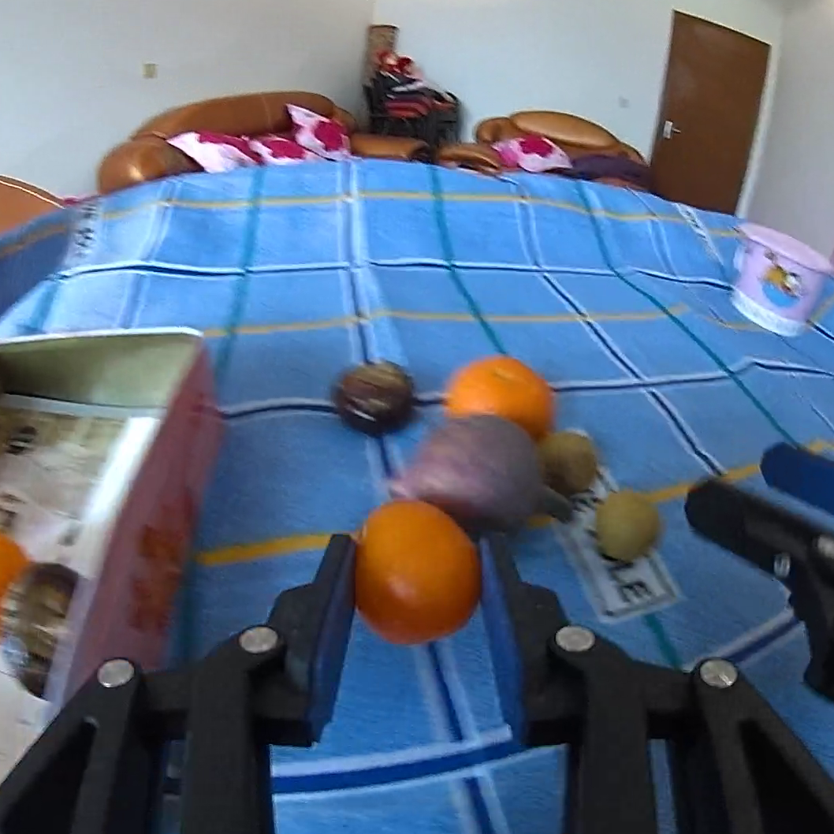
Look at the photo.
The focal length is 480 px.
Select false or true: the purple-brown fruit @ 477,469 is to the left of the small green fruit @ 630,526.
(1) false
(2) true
2
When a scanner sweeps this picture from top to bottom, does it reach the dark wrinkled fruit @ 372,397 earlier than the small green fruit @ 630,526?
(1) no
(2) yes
2
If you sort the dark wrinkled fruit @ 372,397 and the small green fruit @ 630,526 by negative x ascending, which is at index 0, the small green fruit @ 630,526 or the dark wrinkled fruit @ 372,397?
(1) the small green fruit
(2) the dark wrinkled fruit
1
